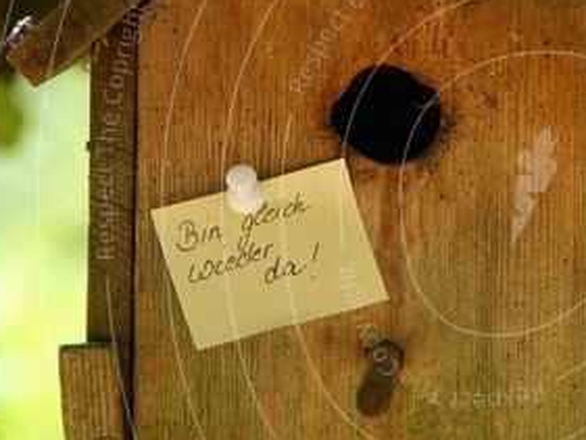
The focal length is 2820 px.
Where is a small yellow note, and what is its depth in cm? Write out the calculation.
Position in the image: (270, 257)
Endpoints: (172, 278), (365, 236)
Span in pixels = sqrt((365 - 172)^2 + (278 - 236)^2) = 198 px
Actual span: about 5.3 cm
Distance = focal length * actual span / span in pixels = 2820 * 5.3 / 198 = 75.5 cm
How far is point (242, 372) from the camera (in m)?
0.76
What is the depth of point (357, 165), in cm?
75.1
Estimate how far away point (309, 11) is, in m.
0.74
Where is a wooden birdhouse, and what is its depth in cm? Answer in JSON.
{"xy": [368, 172], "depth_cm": 75.2}
